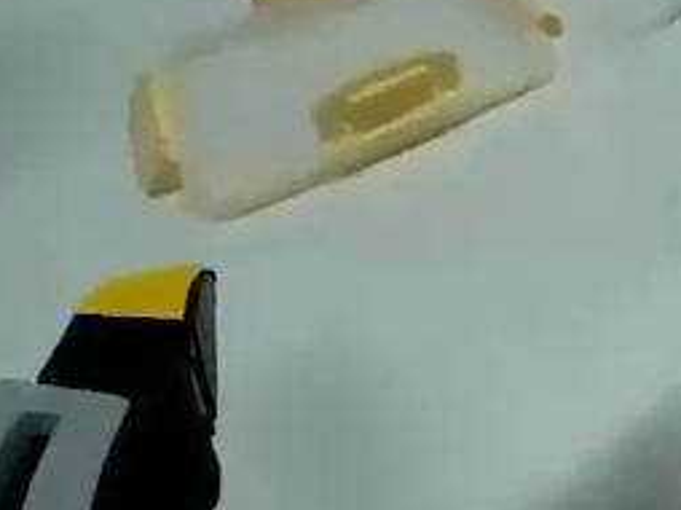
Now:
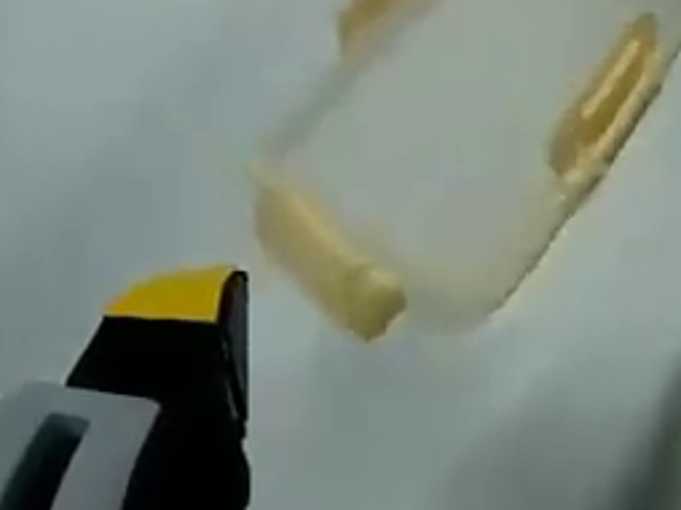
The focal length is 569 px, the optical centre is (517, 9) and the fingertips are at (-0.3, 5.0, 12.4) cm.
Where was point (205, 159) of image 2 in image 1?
[126, 52]
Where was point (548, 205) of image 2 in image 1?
[314, 167]
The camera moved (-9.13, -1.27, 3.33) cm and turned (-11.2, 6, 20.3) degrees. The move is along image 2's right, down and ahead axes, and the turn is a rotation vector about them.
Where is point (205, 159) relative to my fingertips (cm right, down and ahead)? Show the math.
Same point in image 1: (126, 52)
Lens distortion: too large to triangulate
Depth ≈ 20.9 cm
Right of the camera ≈ -13.3 cm
Down from the camera ≈ 6.4 cm
From the fingertips = (right, down, depth) - fingertips = (-13.3, 6.4, 20.9) - (-0.3, 5.0, 12.4) = (-13.0, 1.4, 8.5) cm
Is that point where the fingertips would close? no
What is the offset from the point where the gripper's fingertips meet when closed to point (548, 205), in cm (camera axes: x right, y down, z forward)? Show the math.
Same point in image 1: (314, 167)
Lens distortion: large, but it has little effect on this depth
With the camera's turn undone = (314, 167) rotated by (11.2, -6, -20.3) degrees = (305, 127)
Parallax in x = 305 - 548 = -243 px
Pixels from centre = 305 - 517 = -212 px
Depth = (focal length * move right - pixels from centre * move ahead) / parallax = (569 * (-9.13) - (-212) * 3.33) / (-243) = (-5194.97 - (-705.96)) / (-243) = -4489.01 / (-243) = 18.5 cm
Right of the camera ≈ 1.0 cm
Down from the camera ≈ 6.6 cm
From the fingertips = (right, down, depth) - fingertips = (1.0, 6.6, 18.5) - (-0.3, 5.0, 12.4) = (1.3, 1.6, 6.1) cm
Is that point where the fingertips would close? no
